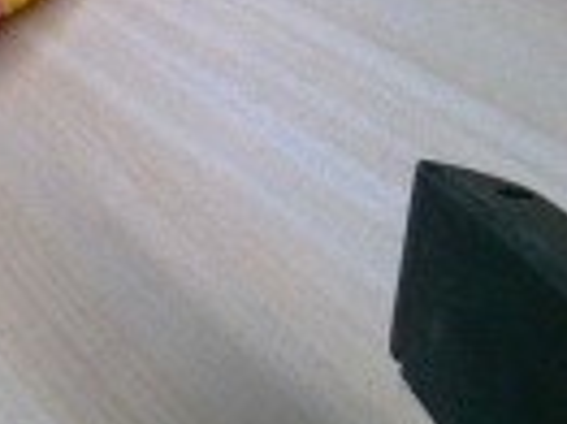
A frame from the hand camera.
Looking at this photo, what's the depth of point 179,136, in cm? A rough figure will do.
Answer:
That's 16 centimetres.
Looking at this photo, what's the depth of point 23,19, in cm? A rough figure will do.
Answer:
It's about 17 centimetres away.
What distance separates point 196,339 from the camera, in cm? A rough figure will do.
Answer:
Maybe 14 centimetres.
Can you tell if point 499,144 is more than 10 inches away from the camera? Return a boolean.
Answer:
False
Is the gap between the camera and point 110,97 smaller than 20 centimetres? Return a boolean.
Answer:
True
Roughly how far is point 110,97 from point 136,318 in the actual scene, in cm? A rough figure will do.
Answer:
Around 4 centimetres, point to point.
